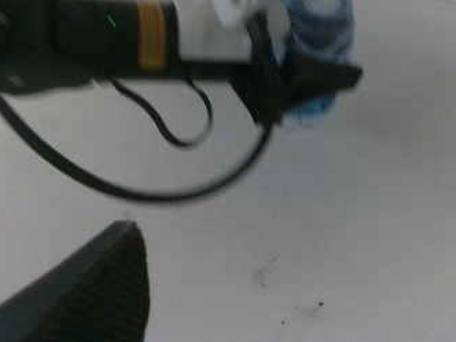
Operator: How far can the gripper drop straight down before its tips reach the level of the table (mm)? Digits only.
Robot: 350
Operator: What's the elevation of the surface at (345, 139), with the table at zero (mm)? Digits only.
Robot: 0
